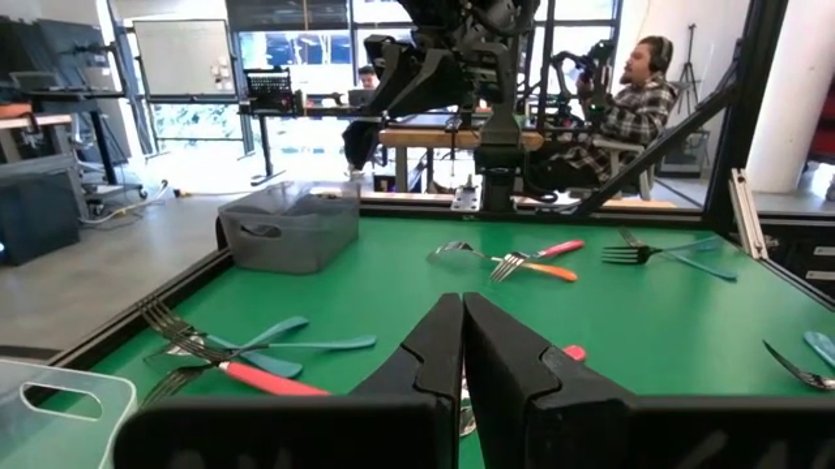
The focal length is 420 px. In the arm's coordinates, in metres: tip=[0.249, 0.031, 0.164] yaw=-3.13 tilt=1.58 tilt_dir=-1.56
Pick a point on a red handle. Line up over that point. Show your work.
Red handle: pixel (262, 379)
Going straight down, the gripper lands: below the image
Gap right in the image ≈ -0.138 m
Gap up in the image ≈ 0.184 m
Image right, in the arm's axes = (cos(yaw), sin(yaw)) = (cos(-3.13), sin(-3.13)) = (-1.000, -0.012)
Image up, in the arm's axes = (-sin(yaw), cos(yaw)) = (0.012, -1.000)
Move = gap right × image right + gap up × image up = -0.138 × (-1.000, -0.012) + 0.184 × (0.012, -1.000) = (0.140, -0.182) m
Target = tip + move = (0.249, 0.031) + (0.140, -0.182) = (0.389, -0.151) m
Length of the move = √(0.140² + (-0.182)²) = 0.230 m
Lined up already (within 0.02 m)? 0.230 ≥ 0.02, so no
